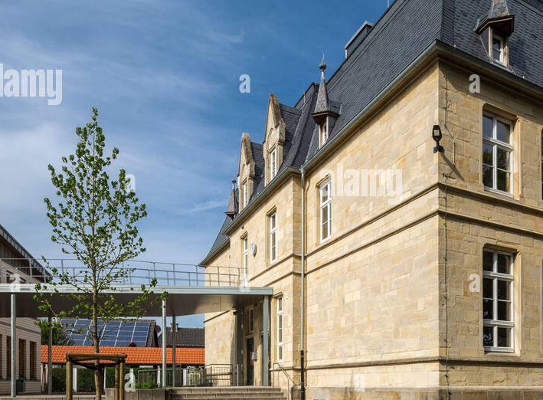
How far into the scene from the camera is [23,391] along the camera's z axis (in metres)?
35.4

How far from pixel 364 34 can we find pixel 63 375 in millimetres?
29709

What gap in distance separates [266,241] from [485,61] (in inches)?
531

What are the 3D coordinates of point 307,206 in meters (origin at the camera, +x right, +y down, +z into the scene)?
(1.31, 0.23, 22.30)

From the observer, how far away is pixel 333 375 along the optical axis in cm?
1912

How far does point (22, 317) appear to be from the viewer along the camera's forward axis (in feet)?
120

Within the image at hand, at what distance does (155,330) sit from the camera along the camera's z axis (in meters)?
65.4

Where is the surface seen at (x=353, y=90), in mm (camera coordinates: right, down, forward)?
(2771, -3689, 20945)

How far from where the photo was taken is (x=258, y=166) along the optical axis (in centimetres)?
3019

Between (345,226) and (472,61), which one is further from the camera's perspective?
(345,226)

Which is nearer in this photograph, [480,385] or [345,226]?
[480,385]

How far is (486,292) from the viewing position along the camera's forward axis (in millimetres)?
14711

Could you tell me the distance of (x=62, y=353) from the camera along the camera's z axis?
45735 mm

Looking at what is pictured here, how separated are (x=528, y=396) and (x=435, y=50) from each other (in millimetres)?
8652

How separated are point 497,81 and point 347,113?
5.77 meters

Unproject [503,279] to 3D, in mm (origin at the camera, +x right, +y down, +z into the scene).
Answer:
(5818, 1983, 15057)

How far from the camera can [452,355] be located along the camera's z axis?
13.5 m

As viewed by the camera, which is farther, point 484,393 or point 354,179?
point 354,179

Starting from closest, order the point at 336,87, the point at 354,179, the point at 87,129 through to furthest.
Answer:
the point at 87,129 < the point at 354,179 < the point at 336,87

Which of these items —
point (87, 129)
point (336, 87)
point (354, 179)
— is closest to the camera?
point (87, 129)

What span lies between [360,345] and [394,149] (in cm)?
560

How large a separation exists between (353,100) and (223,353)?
61.9 feet

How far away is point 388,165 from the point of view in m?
16.4
